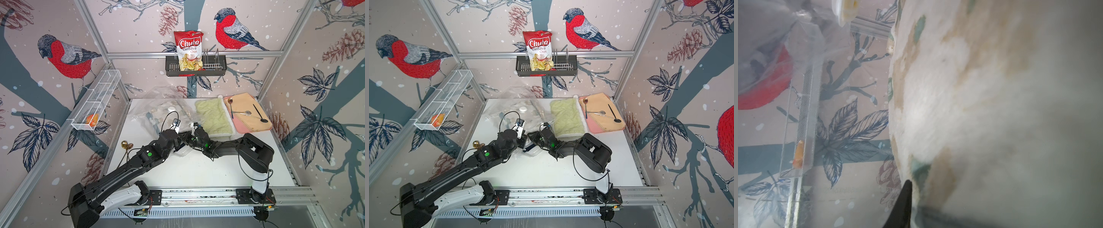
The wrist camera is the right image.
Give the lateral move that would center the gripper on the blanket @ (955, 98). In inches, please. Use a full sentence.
Relative to the jaws, the side-to-side position of the blanket @ (955, 98) is 0.6 in to the right.
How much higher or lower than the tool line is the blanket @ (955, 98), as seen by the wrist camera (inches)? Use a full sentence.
Viewed through the wrist-mounted camera, the blanket @ (955, 98) is displaced vertically from the gripper's boresight by 2.7 in up.
